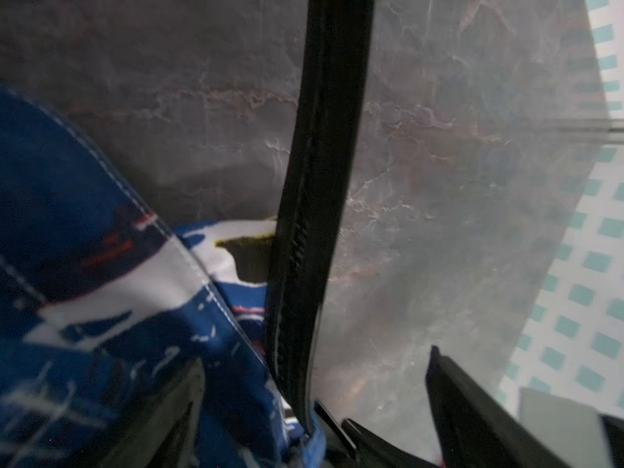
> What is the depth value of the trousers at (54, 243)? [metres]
0.07
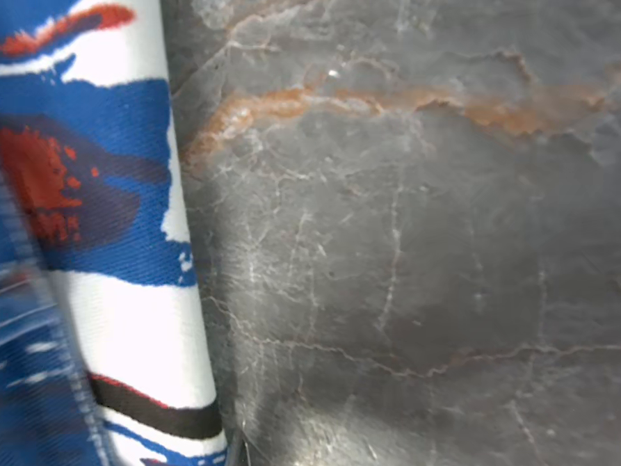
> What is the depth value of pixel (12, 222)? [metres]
0.10
